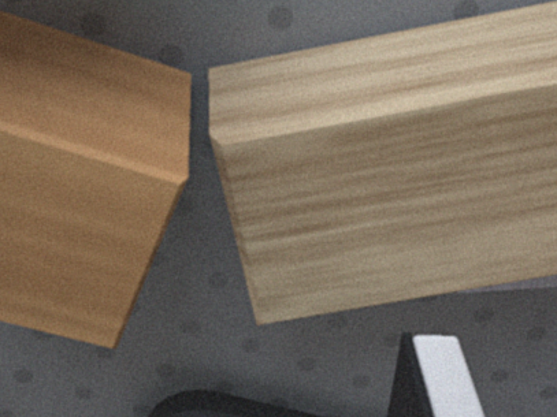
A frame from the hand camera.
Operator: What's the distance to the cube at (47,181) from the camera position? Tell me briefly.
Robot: The depth at the cube at (47,181) is 100 mm.
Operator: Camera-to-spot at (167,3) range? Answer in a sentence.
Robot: The range from the camera to the spot at (167,3) is 119 mm.
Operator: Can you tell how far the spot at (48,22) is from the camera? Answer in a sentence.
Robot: The distance from the camera to the spot at (48,22) is 120 mm.
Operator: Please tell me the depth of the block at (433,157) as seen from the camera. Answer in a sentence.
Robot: The block at (433,157) lies at roughly 111 mm from the camera.
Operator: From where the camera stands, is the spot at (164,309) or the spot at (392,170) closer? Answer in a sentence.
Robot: Weighing the spot at (164,309) against the spot at (392,170) for camera distance, the nearer is the spot at (392,170).
